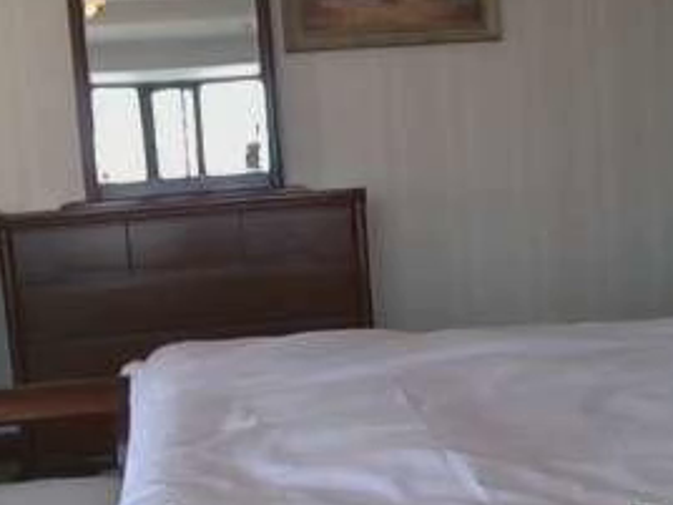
point [523, 224]-point [207, 435] closer to camera: point [207, 435]
depth margin point [586, 146] over point [300, 260] (feet): 2.0
camera-to-point [485, 388] distance (feet): 3.8
line length point [586, 146] to point [521, 222] (feet): 1.2
measured depth of point [621, 199] (feet): 12.4
point [521, 222] depth (feet): 12.3
